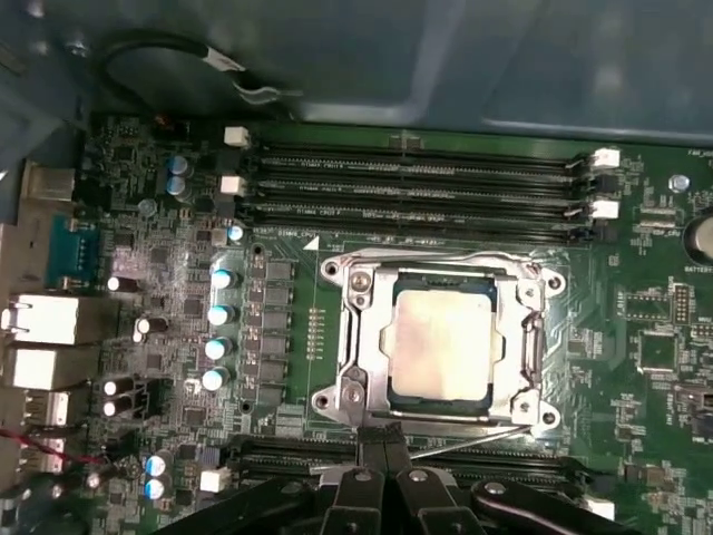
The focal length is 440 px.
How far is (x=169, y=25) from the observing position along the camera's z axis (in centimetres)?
13.2

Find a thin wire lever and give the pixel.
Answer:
(458, 445)

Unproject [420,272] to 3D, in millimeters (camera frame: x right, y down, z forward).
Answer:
(27, 0, 183)

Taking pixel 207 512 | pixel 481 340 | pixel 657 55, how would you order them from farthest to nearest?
pixel 481 340
pixel 657 55
pixel 207 512

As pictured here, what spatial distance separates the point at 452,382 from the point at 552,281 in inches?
2.39

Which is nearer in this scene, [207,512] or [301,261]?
[207,512]

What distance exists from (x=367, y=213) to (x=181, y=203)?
8.0 centimetres

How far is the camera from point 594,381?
18.3 centimetres

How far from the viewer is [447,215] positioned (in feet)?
0.613

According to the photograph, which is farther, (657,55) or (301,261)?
(301,261)

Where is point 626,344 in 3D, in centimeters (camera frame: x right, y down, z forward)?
(11.4, 3.1, 18.4)

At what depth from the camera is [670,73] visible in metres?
0.138

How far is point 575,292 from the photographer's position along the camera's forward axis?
0.186m

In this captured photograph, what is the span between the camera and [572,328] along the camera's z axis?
18.5cm

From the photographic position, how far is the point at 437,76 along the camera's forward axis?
0.497 feet

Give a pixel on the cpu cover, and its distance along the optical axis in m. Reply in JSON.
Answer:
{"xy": [370, 334], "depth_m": 0.179}

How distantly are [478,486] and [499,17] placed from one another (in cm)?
12.2

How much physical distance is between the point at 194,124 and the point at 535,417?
19.0cm

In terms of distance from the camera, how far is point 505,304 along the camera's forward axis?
7.03 inches
